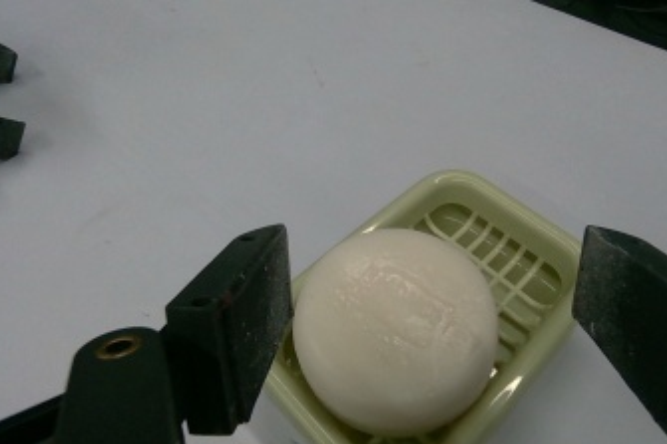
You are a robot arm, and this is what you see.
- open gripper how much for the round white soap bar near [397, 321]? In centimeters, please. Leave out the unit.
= 6.3
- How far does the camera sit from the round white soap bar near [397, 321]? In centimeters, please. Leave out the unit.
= 13.1
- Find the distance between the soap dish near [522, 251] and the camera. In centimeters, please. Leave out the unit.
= 18.3
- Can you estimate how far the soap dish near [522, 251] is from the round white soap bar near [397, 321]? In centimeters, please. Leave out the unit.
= 7.7
